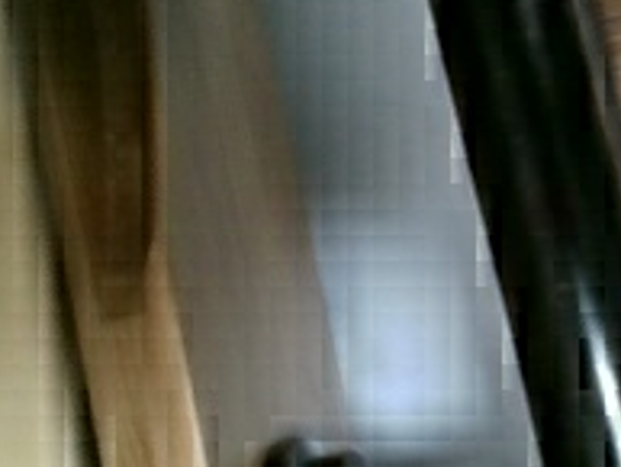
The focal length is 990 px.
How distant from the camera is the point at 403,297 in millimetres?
224

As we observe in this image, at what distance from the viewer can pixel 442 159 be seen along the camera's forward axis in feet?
0.732

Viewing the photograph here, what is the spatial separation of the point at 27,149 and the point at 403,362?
5.17 inches

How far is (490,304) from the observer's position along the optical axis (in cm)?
21.9

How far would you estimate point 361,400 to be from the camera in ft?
0.739

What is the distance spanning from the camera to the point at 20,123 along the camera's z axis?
107 mm

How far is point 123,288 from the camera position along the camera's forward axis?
11.0 cm

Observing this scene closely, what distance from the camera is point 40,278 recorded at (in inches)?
4.17

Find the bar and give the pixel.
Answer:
(551, 223)

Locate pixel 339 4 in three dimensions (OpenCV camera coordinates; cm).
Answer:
(0.7, -5.3, 23.0)

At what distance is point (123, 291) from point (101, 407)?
12 mm

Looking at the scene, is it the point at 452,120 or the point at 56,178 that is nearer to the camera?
the point at 56,178

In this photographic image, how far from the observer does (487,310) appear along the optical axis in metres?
0.219

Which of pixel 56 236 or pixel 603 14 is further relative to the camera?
pixel 603 14

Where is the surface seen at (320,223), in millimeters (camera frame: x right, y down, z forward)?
(2, -2, 229)

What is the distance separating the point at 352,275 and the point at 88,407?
123mm
